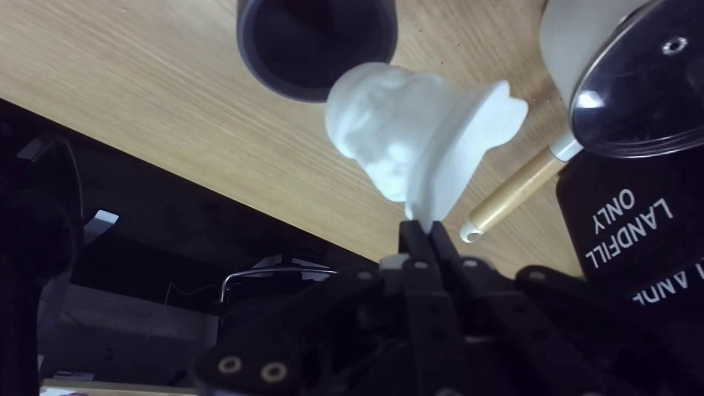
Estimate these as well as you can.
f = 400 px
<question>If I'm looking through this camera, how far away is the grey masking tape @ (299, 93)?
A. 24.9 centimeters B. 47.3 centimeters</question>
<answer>A.</answer>
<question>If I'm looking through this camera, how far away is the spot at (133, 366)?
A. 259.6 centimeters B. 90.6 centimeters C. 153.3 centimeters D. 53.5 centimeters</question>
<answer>A.</answer>
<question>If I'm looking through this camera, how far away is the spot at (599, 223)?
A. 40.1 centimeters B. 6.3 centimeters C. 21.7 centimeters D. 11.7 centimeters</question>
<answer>A.</answer>
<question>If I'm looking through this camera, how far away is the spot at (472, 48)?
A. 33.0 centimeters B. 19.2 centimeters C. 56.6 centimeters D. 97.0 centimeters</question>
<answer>A.</answer>
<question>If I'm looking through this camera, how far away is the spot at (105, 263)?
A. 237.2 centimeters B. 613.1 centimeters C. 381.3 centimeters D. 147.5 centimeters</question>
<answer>A.</answer>
